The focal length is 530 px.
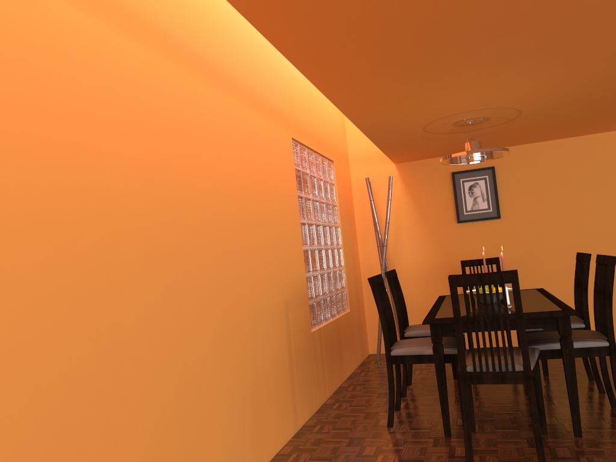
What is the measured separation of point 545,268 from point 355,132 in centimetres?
205

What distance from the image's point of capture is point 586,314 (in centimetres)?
309

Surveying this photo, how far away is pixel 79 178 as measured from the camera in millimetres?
1499

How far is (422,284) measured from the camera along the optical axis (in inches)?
189

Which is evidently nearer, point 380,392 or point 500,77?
point 500,77

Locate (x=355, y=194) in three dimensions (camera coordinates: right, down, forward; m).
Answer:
(0.44, -0.34, 4.99)

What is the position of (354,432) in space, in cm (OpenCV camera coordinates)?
(24, 106, 281)

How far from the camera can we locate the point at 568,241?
4.44 meters

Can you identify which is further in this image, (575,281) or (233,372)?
(575,281)

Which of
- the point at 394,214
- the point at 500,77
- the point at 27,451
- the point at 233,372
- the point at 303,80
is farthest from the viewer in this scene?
the point at 394,214

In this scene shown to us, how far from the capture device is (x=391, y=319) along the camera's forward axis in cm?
310

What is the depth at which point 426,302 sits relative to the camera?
15.7 feet

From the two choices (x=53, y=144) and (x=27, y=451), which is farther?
(x=53, y=144)

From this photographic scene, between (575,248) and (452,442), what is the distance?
2.59 m

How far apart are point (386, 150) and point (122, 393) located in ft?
10.0

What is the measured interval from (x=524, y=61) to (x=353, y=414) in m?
2.10

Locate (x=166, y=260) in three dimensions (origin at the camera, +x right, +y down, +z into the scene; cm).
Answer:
(-50, 10, 187)

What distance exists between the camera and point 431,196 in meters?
4.78

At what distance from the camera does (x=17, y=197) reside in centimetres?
129

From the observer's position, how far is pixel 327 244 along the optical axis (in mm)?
4000

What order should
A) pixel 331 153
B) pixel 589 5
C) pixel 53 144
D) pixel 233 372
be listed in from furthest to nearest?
pixel 331 153
pixel 233 372
pixel 589 5
pixel 53 144

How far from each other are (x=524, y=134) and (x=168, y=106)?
10.0ft

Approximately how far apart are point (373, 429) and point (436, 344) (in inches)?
23.9
